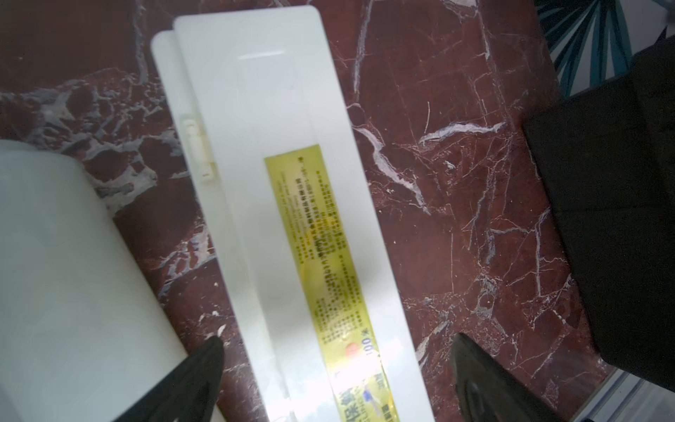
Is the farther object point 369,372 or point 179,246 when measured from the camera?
point 179,246

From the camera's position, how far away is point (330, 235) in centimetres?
12.8

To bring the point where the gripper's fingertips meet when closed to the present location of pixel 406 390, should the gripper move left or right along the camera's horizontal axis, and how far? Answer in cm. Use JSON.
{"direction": "right", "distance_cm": 3.9}

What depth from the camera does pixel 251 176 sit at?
0.384 ft

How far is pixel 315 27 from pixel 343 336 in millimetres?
158

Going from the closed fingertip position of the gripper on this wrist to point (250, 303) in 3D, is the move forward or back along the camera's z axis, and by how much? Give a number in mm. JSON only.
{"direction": "forward", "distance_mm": 24}

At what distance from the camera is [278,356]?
4.74 inches

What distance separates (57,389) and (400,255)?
0.803 feet

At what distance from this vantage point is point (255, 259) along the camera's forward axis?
0.12 meters

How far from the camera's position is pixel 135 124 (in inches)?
7.09

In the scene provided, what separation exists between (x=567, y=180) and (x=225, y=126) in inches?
14.51

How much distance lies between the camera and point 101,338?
4.87 inches

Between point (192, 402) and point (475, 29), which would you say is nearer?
point (192, 402)

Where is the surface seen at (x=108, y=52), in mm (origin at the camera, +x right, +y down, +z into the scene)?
(-171, -111, 177)

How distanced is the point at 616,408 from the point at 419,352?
338 millimetres

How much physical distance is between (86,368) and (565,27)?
618 millimetres

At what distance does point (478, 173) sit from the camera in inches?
10.99

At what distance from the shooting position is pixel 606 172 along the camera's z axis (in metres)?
0.24

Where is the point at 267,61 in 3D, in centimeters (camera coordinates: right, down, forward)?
(-3.6, -7.2, 12.2)

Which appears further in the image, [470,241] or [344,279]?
[470,241]

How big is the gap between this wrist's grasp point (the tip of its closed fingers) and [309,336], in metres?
0.03

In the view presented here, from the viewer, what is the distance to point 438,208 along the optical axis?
26.0cm

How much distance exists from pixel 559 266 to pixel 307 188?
37.2cm

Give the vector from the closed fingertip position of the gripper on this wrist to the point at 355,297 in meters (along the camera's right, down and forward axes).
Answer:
(0.010, -0.005, 0.035)

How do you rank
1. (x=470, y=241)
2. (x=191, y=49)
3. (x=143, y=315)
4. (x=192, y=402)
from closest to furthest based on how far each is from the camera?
(x=192, y=402) → (x=191, y=49) → (x=143, y=315) → (x=470, y=241)

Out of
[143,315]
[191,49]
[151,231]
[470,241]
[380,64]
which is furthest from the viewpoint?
[470,241]

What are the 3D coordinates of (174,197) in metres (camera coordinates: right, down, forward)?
(-0.128, -0.010, 0.186)
